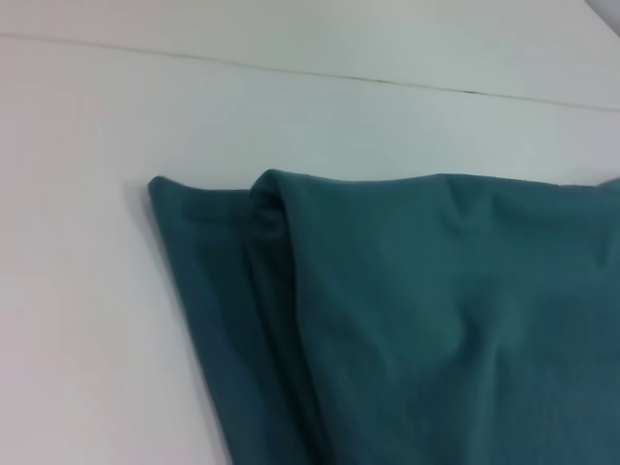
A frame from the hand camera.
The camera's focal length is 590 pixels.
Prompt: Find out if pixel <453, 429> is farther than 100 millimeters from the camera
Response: Yes

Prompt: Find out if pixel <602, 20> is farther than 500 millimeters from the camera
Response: Yes

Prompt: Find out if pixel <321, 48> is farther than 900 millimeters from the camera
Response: No

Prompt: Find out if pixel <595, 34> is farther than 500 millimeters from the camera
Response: Yes

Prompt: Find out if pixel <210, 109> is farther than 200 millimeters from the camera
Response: Yes

